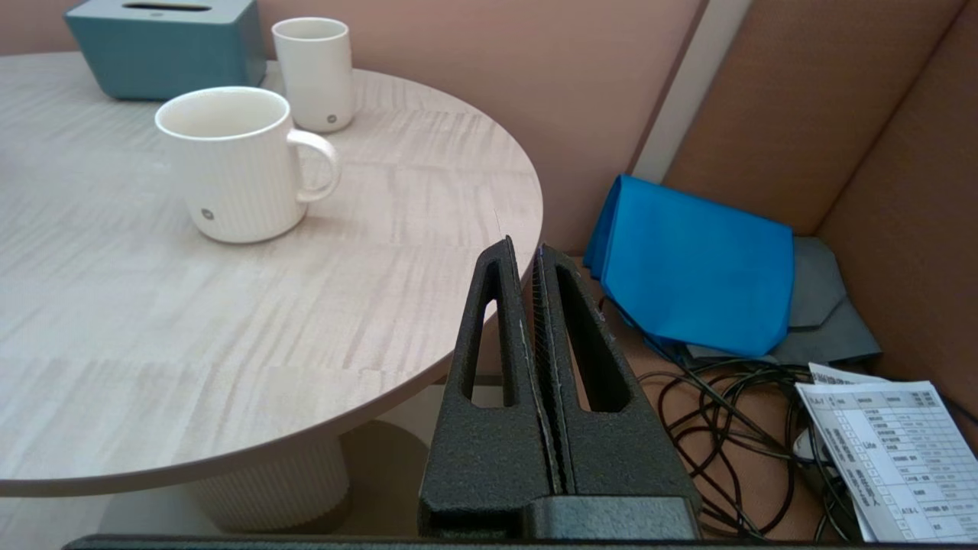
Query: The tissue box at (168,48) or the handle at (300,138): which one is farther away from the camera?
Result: The tissue box.
